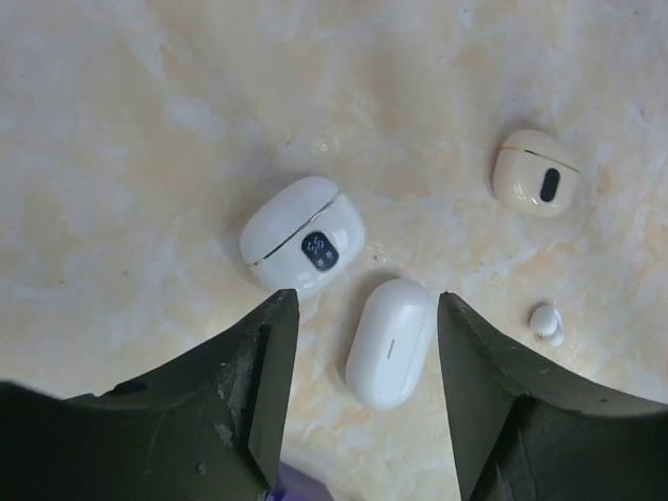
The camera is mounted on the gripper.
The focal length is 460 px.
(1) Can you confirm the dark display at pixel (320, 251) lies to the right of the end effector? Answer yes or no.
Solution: no
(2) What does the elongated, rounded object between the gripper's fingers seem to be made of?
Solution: Glossy hard plastic
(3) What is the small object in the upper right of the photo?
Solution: It appears to be a small earbud charging case with a dark oval panel on its front.
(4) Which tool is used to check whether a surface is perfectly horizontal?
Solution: A spirit level
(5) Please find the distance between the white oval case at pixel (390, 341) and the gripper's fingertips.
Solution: 8.0 cm in a straight line.
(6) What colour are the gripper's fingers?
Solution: The gripper's fingers are black.
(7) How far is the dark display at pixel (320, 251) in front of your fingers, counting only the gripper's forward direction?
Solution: Still 4.7 cm.
